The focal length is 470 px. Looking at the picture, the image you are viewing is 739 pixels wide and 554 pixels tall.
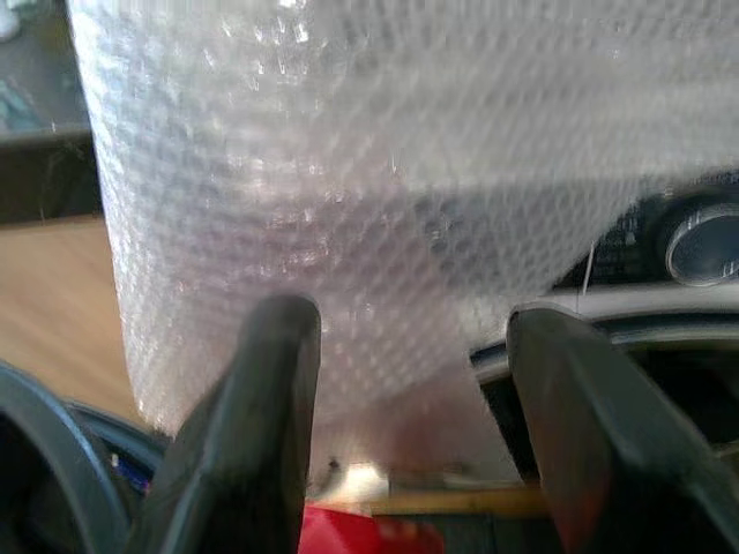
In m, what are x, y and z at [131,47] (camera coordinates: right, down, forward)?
(-0.061, -0.057, 0.118)

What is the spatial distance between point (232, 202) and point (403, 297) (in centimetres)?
6.6

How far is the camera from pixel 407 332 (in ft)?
0.586

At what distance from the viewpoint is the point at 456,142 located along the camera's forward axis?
13.8cm

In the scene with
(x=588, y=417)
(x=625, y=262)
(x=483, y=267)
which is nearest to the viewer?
(x=588, y=417)

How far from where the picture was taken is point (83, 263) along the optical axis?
1.295 ft

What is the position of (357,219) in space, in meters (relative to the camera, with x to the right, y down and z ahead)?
(-0.005, -0.017, 0.141)

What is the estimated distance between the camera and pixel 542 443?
0.087 metres

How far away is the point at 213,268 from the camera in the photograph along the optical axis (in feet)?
0.501

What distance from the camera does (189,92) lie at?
119mm

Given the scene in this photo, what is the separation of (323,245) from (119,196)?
7.3cm

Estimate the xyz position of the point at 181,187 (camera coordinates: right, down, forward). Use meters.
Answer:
(-0.056, -0.026, 0.137)

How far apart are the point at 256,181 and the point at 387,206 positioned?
38mm

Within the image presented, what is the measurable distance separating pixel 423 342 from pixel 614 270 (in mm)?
190

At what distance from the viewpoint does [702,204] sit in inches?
10.67

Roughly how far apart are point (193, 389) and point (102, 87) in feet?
0.414

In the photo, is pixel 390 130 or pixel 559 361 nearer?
pixel 559 361

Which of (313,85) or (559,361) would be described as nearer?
(559,361)

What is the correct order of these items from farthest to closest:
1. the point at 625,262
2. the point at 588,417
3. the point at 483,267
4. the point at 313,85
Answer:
the point at 625,262, the point at 483,267, the point at 313,85, the point at 588,417

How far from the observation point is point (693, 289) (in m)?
0.317

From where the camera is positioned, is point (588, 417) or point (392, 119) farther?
point (392, 119)

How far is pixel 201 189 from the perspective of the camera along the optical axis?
5.32 inches

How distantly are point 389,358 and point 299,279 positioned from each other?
53 millimetres
